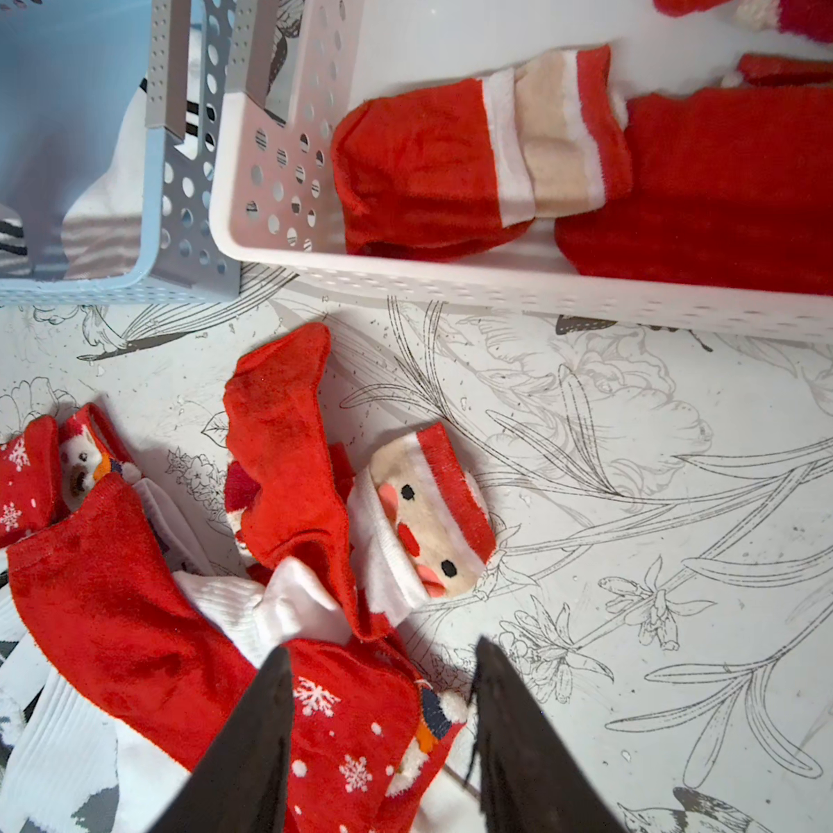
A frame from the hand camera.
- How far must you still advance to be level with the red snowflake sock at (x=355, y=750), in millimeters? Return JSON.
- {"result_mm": 73}
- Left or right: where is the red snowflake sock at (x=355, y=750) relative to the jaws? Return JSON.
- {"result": "left"}
